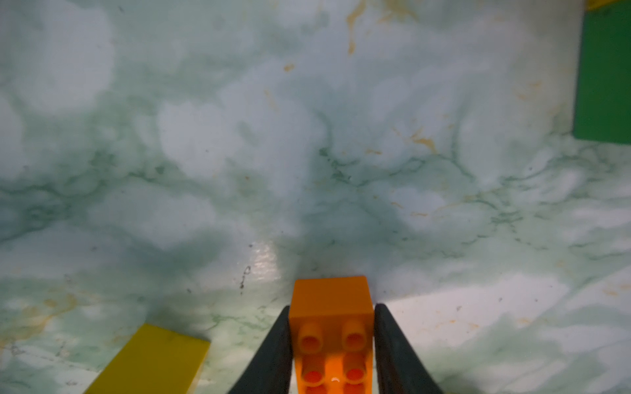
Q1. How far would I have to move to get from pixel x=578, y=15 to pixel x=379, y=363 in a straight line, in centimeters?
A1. My estimate is 13.0 centimeters.

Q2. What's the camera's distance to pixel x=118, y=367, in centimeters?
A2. Its depth is about 8.5 centimeters.

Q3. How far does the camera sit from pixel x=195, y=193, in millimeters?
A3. Roughly 84 millimeters.

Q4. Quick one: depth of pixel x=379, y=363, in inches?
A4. About 3.3 inches from the camera.

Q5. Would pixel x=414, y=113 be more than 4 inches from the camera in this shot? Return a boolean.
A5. false

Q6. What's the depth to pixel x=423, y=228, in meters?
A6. That's 0.091 meters.

